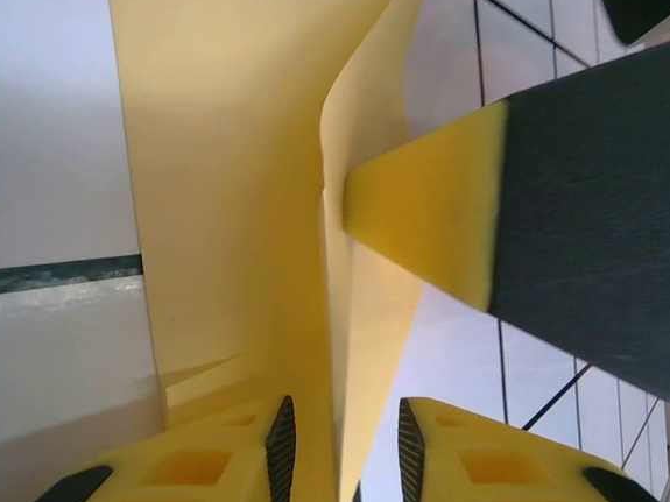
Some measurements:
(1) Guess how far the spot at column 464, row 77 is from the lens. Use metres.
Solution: 0.186 metres
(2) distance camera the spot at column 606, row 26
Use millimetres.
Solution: 362 millimetres
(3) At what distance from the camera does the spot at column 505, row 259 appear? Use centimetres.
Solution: 7.5 centimetres
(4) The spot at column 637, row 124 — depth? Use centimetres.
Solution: 6.6 centimetres
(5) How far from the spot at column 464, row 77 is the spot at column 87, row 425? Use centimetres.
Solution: 17.4 centimetres
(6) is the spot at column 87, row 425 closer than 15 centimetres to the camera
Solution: yes
